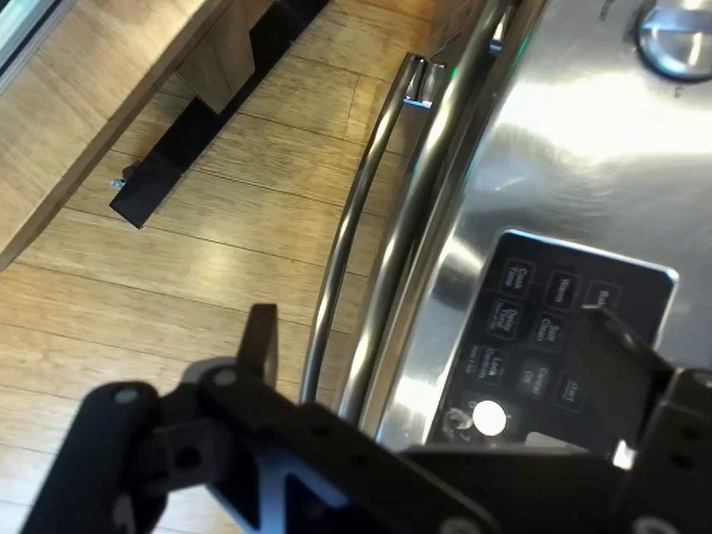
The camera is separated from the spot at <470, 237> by 296mm.
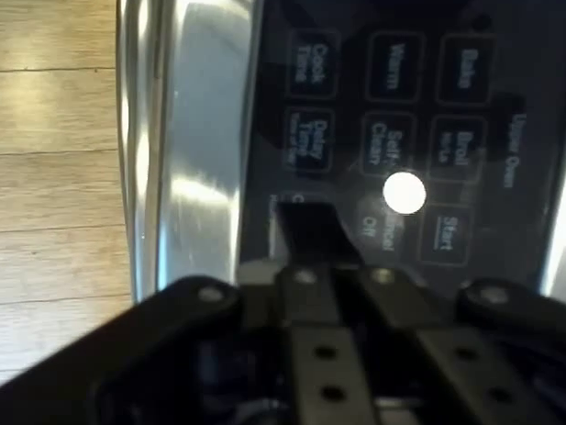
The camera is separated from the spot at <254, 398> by 130mm.
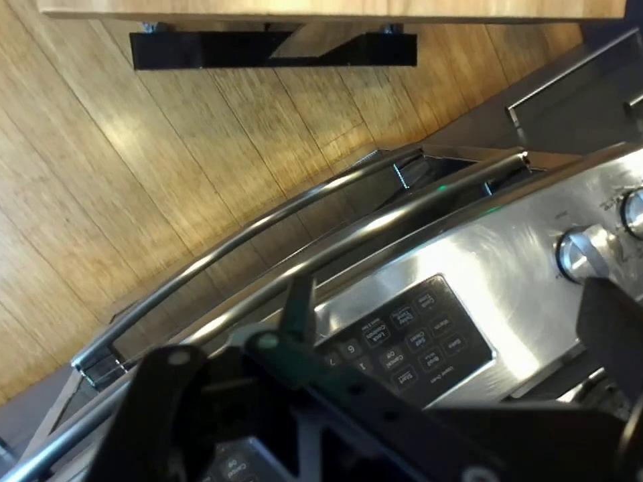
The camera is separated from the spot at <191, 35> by 1018mm.
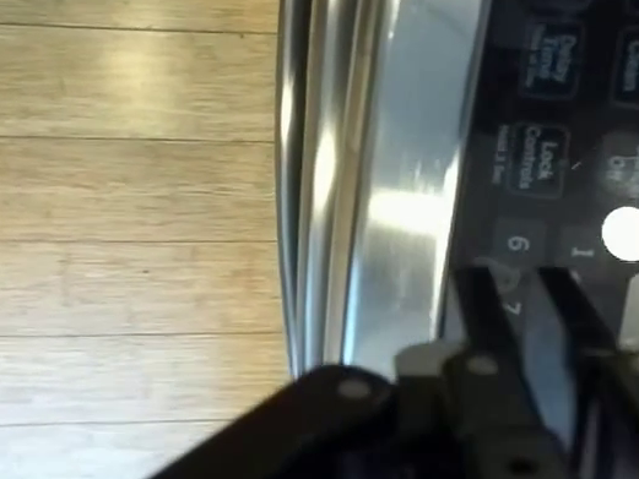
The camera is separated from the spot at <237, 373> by 1261mm.
